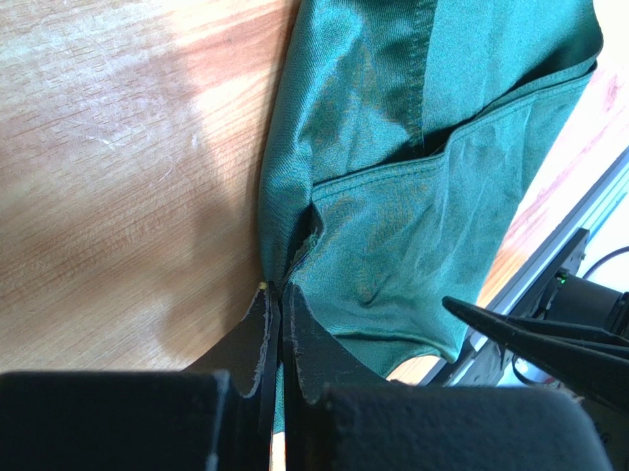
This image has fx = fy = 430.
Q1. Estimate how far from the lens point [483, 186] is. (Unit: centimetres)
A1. 27.4 centimetres.

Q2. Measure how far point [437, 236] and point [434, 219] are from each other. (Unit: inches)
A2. 0.6 inches.

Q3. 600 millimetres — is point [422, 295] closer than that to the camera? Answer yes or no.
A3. Yes.

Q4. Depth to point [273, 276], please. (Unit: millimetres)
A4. 164 millimetres.

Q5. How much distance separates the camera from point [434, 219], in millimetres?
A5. 237 millimetres.

